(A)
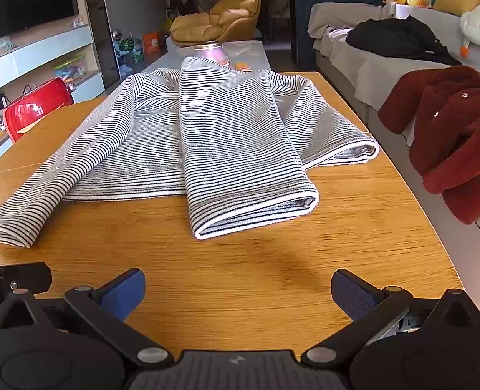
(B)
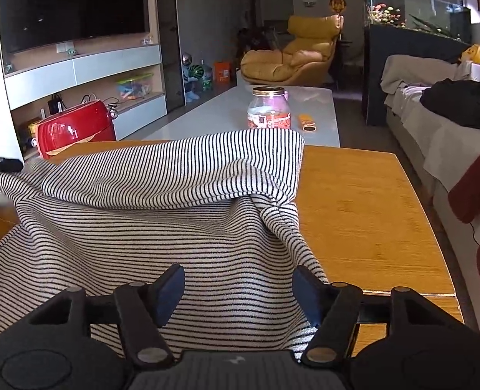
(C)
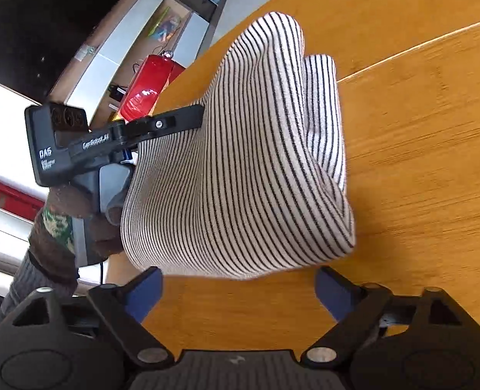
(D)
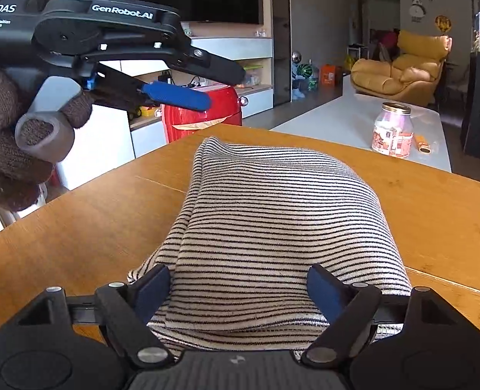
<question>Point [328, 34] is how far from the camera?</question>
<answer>about 409.2 centimeters</answer>
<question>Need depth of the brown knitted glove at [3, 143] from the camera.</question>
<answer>about 12.7 centimeters</answer>
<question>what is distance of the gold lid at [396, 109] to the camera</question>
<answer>about 68.2 centimeters</answer>
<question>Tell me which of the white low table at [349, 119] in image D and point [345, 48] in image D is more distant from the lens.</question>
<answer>point [345, 48] in image D</answer>
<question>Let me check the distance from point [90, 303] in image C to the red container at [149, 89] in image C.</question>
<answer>about 84.1 centimeters</answer>
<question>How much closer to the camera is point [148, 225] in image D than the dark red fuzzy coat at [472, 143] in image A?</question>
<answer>12.0 centimeters</answer>
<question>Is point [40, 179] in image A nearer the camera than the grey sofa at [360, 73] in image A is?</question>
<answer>yes</answer>
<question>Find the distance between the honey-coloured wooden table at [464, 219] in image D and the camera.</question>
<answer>about 27.1 centimeters</answer>
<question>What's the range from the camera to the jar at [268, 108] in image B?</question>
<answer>about 73.6 centimeters</answer>
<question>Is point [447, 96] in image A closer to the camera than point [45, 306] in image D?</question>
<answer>no</answer>
